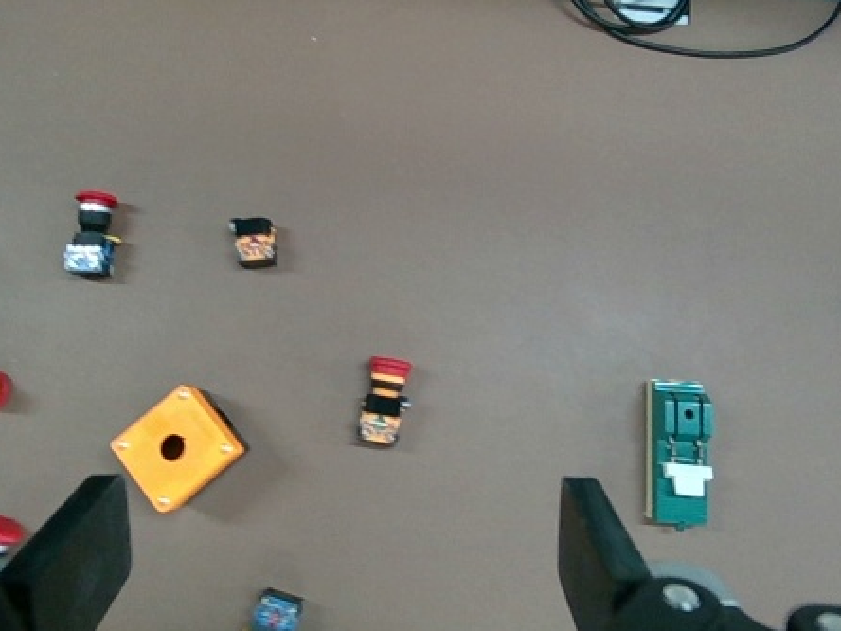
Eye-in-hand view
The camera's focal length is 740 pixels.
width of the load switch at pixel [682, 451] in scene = 5 cm.
